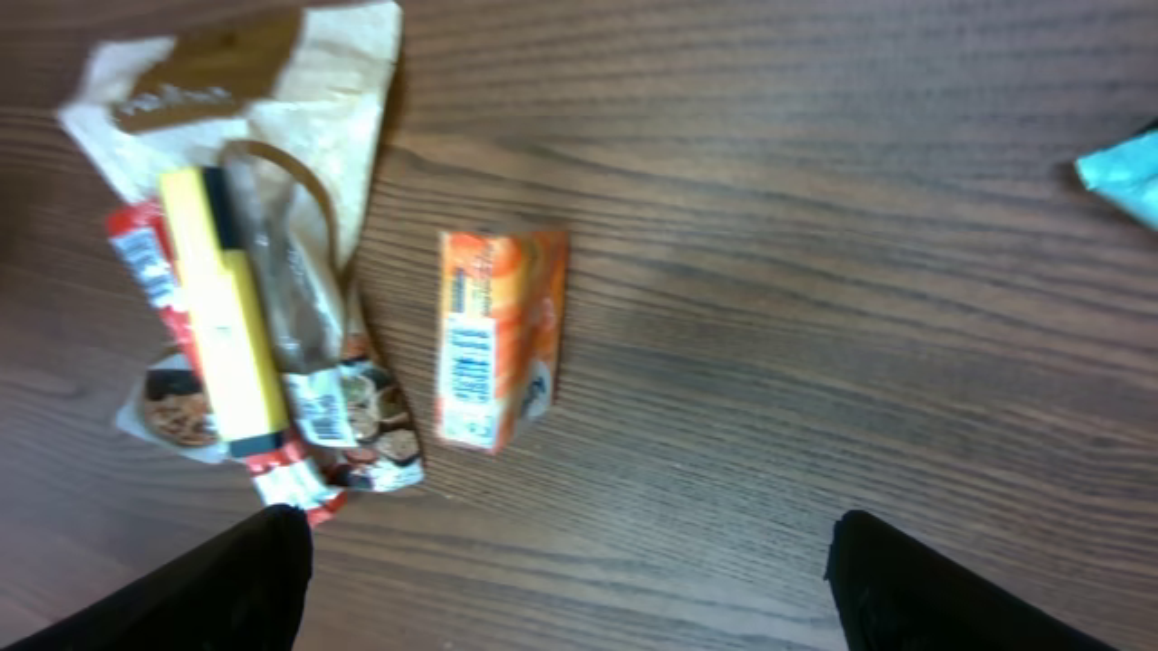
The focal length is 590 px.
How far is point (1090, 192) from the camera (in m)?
0.168
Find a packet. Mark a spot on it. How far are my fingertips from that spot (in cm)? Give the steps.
Where the fingertips would meet: pixel (572, 538), depth ≈ 9.5 cm
Packet: pixel (503, 270), depth ≈ 18.3 cm
Ahead = object depth - fingertip depth = 18.3 - 9.5 = 8.8 cm
Right of the fingertips ≈ -2.2 cm
Down from the fingertips ≈ -5.1 cm
Total distance = √(ahead² + right² + down²) = √(8.8² + (-2.2)² + (-5.1)²) = 10.4 cm
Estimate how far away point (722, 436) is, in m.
0.221
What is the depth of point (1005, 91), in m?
0.171
